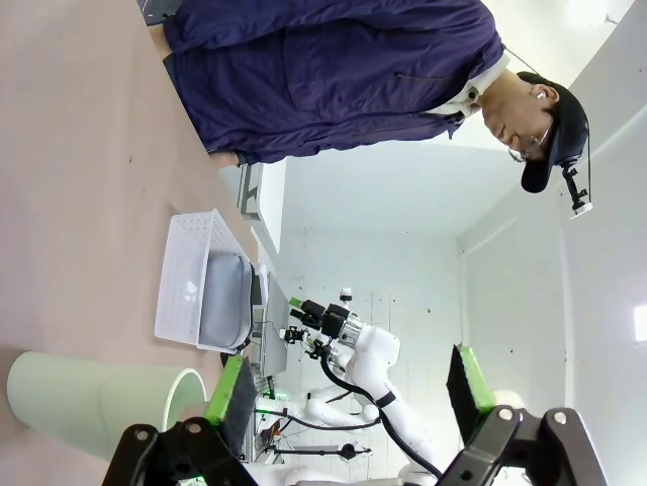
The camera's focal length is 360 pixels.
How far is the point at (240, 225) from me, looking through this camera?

~105.4 centimetres

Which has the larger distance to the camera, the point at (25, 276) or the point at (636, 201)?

the point at (636, 201)

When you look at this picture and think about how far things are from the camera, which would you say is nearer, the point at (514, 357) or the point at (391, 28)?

the point at (391, 28)

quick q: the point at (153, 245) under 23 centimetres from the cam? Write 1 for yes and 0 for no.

0

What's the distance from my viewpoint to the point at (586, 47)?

~166.6 centimetres

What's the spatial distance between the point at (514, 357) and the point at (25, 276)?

~312.7 centimetres

